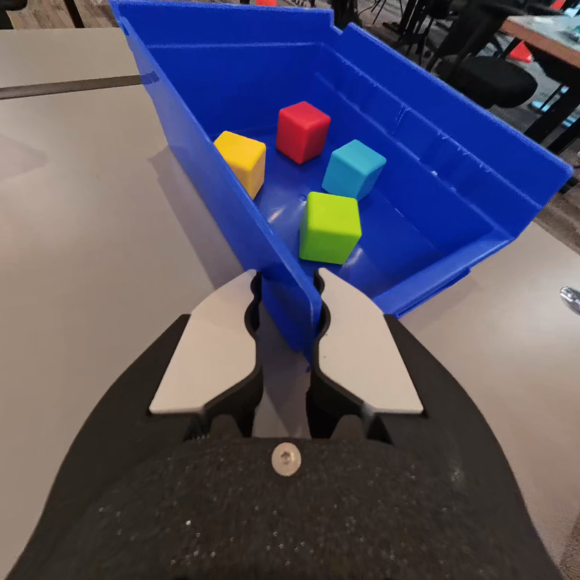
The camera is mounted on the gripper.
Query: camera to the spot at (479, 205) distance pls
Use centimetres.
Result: 20.6 centimetres
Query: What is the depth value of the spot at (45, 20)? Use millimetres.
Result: 1815 millimetres
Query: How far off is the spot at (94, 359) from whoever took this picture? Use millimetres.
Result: 154 millimetres
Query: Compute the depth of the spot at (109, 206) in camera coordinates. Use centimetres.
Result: 21.4 centimetres
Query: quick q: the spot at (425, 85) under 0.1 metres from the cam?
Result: No
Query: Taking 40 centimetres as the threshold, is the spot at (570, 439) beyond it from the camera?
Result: No
